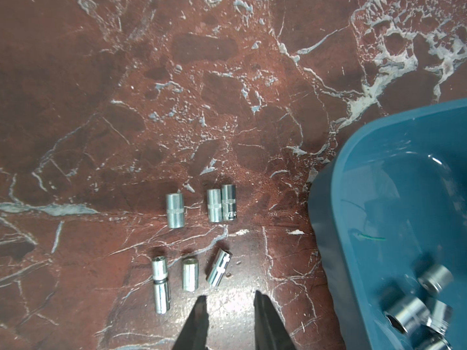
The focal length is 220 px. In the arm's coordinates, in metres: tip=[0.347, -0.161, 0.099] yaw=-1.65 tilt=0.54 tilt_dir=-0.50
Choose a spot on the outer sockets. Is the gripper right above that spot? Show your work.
Outer sockets: pixel (190, 274)
Where the gripper would land: (207, 249)
Offset right in the picture ≈ -0.015 m
Offset up in the picture ≈ -0.013 m
Picture right, in the arm's axes = (cos(yaw), sin(yaw)) = (cos(-1.65), sin(-1.65)) = (-0.079, -0.997)
Picture up, in the arm's axes = (-sin(yaw), cos(yaw)) = (0.997, -0.079)
Move = offset right × picture right + offset up × picture up = -0.015 × (-0.079, -0.997) + (-0.013) × (0.997, -0.079) = (-0.012, 0.016) m
Target = tip + move = (0.347, -0.161) + (-0.012, 0.016) = (0.335, -0.145) m
Distance to move = √((-0.012)² + 0.016²) = 0.02000 m
Lined up (within 0.02 m)? 0.02000 ≥ 0.02, so no
